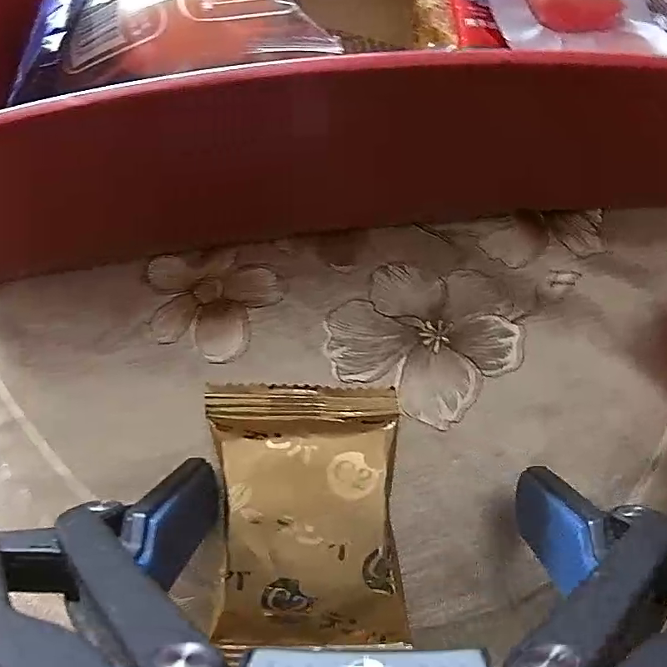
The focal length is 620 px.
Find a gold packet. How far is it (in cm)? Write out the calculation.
Pixel: (310, 574)
Opposite edges: (224, 520), (388, 511)
Size in pixels = √((388 − 224)² + (520 − 511)²) = 164 px
True size ≈ 3.7 cm
Distance from the camera = focal length × true size / size in pixels = 620 × 3.7 / 164 = 14.0 cm
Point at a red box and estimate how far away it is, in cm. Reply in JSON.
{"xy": [250, 152], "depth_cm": 14.6}
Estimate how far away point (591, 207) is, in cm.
19.3
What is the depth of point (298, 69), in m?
0.126
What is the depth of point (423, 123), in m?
0.147
